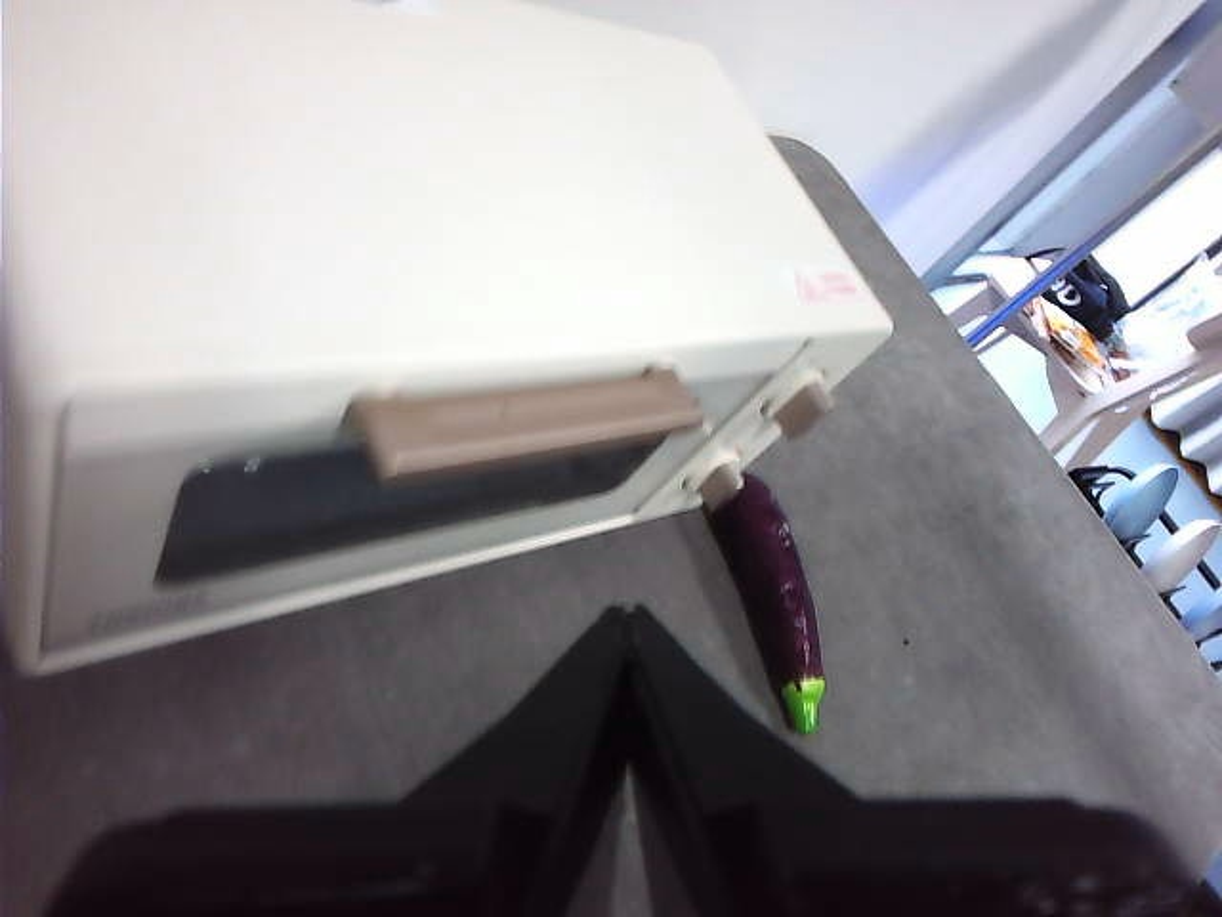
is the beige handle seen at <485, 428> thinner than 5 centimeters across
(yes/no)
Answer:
yes
